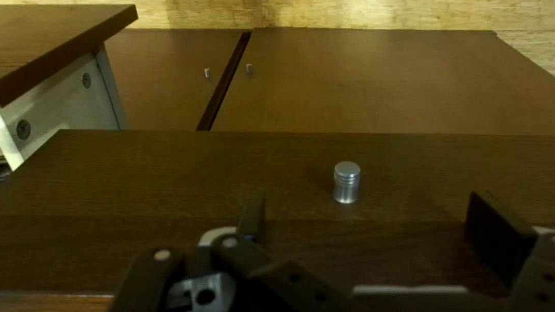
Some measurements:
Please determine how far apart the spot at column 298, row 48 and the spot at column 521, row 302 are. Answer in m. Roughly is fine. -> 0.95
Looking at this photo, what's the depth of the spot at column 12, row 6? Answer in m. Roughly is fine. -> 0.42
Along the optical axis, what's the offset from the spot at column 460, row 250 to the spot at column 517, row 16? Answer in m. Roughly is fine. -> 0.94
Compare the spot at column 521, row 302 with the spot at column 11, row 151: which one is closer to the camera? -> spot at column 521, row 302
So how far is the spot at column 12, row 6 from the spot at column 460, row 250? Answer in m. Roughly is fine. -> 0.49
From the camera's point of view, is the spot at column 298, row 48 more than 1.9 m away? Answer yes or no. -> no
